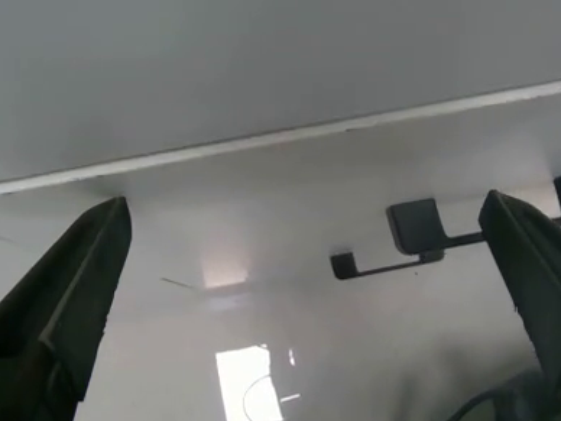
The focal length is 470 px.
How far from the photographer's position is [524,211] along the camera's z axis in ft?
0.372

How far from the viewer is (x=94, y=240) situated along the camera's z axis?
10.6cm

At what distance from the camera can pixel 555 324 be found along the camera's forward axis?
94mm

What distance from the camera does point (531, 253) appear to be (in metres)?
0.103

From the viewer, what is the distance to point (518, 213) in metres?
0.113

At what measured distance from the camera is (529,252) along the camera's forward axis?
104mm

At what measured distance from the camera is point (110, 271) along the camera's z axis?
11.4 centimetres

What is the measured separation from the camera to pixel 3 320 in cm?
8.3

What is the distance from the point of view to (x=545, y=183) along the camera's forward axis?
22.6cm
